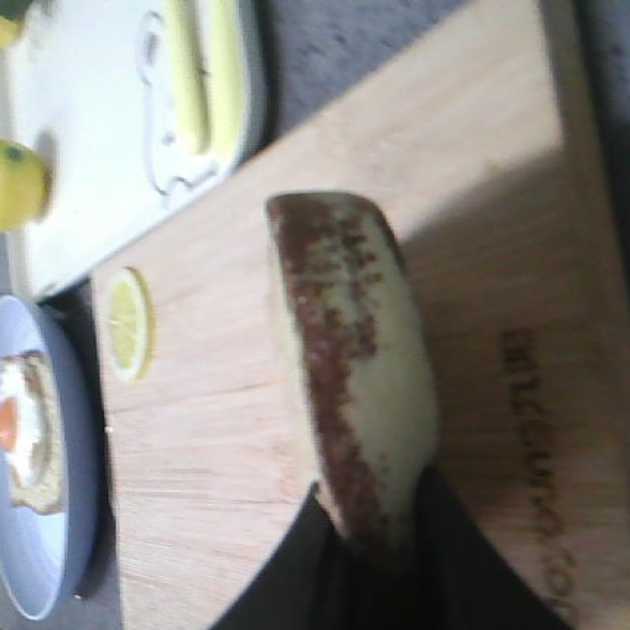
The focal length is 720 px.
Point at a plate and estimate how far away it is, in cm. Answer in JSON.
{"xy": [43, 550], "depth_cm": 55.4}
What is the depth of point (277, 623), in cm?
7.4
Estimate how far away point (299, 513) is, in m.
0.101
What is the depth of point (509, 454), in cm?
18.2
